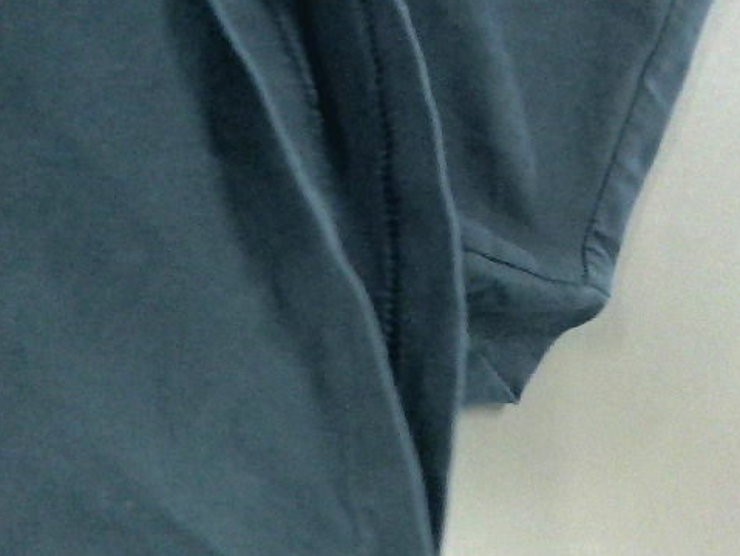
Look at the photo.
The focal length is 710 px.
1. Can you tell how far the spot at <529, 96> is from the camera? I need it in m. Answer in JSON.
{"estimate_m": 0.211}
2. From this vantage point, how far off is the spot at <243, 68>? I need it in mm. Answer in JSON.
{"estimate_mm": 187}
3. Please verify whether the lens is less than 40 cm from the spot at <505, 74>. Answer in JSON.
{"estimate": true}
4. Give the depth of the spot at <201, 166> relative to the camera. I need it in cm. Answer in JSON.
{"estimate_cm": 19.1}
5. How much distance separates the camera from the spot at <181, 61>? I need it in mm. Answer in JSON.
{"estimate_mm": 187}
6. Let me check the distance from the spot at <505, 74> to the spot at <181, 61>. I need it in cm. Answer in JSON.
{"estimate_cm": 9.2}
